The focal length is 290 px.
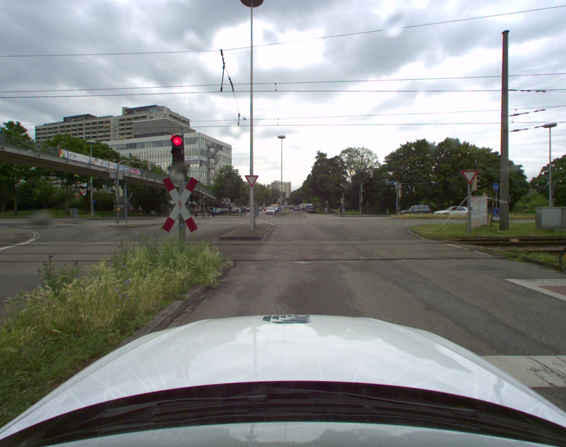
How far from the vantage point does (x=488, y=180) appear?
49.4m

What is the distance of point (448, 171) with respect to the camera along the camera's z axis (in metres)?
50.1

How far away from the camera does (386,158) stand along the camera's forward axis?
56.7m

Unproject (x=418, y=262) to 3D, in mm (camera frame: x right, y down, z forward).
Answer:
(3616, 1011, 7773)

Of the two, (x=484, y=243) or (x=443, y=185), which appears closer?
(x=484, y=243)

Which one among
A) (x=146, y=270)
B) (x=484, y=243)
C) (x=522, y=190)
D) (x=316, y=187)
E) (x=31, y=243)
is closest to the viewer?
(x=146, y=270)

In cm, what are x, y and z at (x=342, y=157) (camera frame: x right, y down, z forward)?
(1438, -1557, 6831)

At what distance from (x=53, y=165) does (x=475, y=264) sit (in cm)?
3288

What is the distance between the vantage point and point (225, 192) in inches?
2001

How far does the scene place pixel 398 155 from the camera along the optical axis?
53.6 metres

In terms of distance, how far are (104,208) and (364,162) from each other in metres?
58.6

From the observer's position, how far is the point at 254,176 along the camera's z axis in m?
17.3

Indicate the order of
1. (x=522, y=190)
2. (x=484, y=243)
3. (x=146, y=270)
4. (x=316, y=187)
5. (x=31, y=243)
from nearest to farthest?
(x=146, y=270), (x=484, y=243), (x=31, y=243), (x=522, y=190), (x=316, y=187)

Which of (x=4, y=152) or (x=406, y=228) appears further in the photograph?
(x=4, y=152)

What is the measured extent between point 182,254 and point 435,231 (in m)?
14.0

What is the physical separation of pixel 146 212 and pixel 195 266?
6120 centimetres

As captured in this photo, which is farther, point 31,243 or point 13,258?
point 31,243

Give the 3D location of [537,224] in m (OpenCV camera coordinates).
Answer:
(13.86, 0.05, 15.74)

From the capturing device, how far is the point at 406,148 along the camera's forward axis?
53042mm

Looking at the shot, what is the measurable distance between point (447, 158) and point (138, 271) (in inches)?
2249

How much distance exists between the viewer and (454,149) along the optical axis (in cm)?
5086

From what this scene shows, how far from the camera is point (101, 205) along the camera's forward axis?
63.3m

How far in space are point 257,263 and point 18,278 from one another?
518 centimetres
